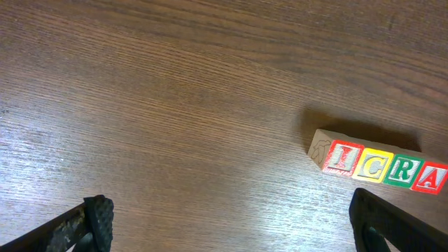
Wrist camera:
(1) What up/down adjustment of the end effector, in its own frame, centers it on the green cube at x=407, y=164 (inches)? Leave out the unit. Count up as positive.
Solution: -1.8
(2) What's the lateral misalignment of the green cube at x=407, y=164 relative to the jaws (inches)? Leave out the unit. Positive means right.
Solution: +6.5
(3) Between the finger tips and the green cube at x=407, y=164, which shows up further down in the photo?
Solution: the finger tips
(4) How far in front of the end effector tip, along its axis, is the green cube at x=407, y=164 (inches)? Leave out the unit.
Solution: 3.7
